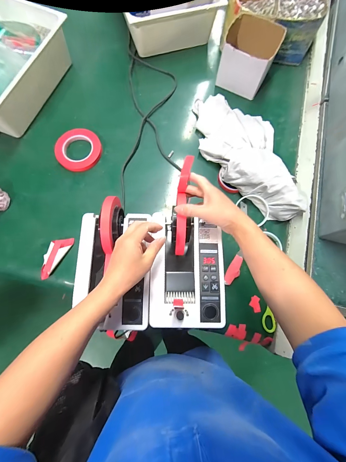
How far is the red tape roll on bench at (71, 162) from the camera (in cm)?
60.0
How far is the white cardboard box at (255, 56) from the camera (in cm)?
61.2
